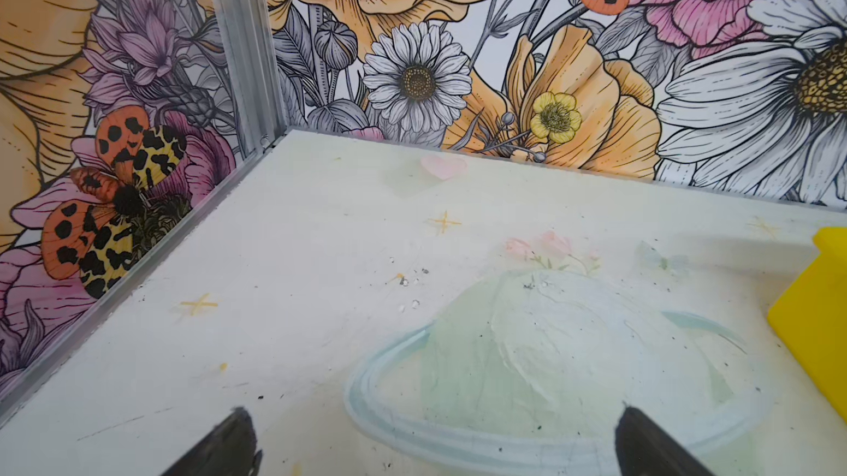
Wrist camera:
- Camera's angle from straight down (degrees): 50
